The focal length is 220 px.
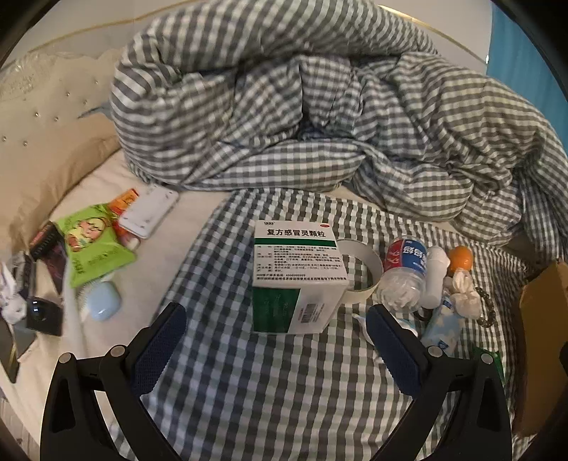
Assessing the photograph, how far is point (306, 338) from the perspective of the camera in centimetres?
21.6

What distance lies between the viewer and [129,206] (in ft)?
0.973

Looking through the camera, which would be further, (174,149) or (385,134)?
(385,134)

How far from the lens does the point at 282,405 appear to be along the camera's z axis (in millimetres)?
171

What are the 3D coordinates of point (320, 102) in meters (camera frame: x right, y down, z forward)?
(0.072, -0.225, 0.295)

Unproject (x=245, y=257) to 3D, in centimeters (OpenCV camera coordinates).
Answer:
(-3.9, 1.9, 28.1)

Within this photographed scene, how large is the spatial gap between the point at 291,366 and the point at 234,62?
359 mm

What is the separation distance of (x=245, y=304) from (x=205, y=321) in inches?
1.94

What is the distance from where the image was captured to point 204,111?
234 mm

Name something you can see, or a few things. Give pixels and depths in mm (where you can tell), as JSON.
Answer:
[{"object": "bunched checked duvet", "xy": [320, 117], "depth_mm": 324}, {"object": "tape roll", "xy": [360, 271], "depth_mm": 281}, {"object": "green snack bag", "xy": [94, 245], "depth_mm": 220}, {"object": "crushed water bottle", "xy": [405, 273]}, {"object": "pale blue case", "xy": [103, 301], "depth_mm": 206}, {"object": "orange", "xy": [460, 259], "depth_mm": 255}]

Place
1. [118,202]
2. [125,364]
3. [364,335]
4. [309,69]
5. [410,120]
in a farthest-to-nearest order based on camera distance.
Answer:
[118,202] → [410,120] → [309,69] → [364,335] → [125,364]

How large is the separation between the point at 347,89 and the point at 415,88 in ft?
0.387

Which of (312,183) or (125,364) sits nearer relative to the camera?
(125,364)

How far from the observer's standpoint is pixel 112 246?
0.235m

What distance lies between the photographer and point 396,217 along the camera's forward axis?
1.128 ft

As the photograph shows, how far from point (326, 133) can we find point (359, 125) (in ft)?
0.215

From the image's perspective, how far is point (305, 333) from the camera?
0.208 meters

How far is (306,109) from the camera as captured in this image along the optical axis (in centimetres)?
31.1
